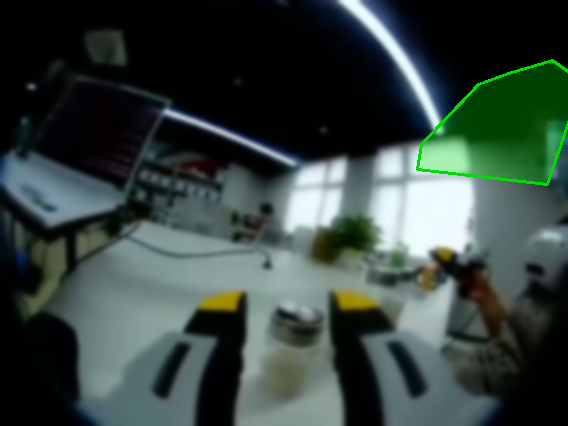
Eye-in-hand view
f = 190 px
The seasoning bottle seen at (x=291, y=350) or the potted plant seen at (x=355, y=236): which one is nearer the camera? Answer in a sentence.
Between the seasoning bottle seen at (x=291, y=350) and the potted plant seen at (x=355, y=236), the lens is nearest to the seasoning bottle.
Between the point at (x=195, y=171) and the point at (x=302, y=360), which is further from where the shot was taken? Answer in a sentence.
Of the point at (x=302, y=360) and the point at (x=195, y=171), the one with the larger depth is the point at (x=195, y=171).
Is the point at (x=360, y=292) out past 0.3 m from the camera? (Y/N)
Y.
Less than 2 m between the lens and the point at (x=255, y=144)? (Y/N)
N.
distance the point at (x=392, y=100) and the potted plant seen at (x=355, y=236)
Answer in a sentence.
The vector from the point at (x=392, y=100) to the potted plant seen at (x=355, y=236) has a length of 2.2 m.
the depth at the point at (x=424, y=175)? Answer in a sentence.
Measured from the camera, the point at (x=424, y=175) is 2.2 m away.
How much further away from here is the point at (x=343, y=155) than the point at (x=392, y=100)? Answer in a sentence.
From the camera, the point at (x=343, y=155) is more distant than the point at (x=392, y=100) by 1.8 m.
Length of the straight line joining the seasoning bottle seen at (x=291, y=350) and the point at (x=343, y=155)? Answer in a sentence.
From the seasoning bottle seen at (x=291, y=350) to the point at (x=343, y=155) it is 4.0 m.
